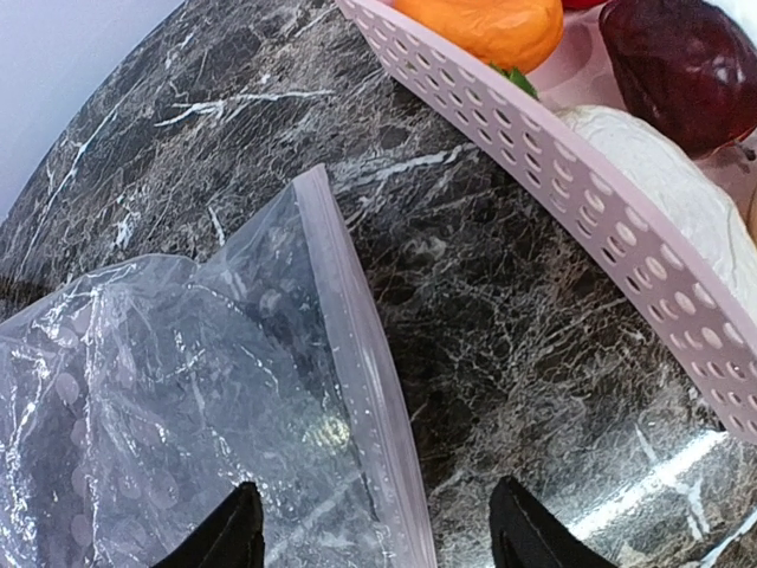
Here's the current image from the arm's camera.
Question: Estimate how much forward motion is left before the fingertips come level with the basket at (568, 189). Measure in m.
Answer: 0.071 m

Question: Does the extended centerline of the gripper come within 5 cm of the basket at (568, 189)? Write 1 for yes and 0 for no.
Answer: 0

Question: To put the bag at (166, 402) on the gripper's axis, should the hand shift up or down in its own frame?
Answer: down

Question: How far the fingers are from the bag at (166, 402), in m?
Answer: 0.187 m

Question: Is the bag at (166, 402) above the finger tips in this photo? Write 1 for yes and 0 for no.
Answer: 1

